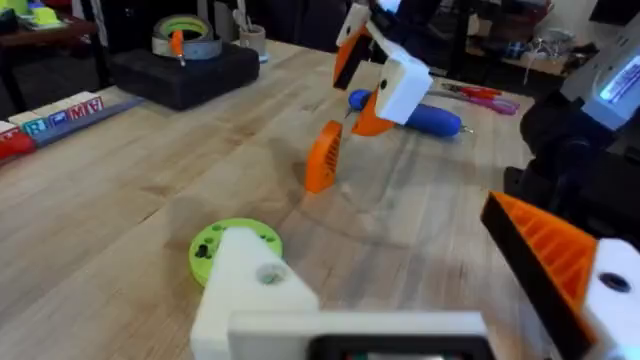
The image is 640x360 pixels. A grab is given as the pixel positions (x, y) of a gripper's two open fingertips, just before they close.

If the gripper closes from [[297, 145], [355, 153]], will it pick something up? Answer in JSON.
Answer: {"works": true}

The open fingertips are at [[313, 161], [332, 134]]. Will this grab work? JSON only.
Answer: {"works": true}

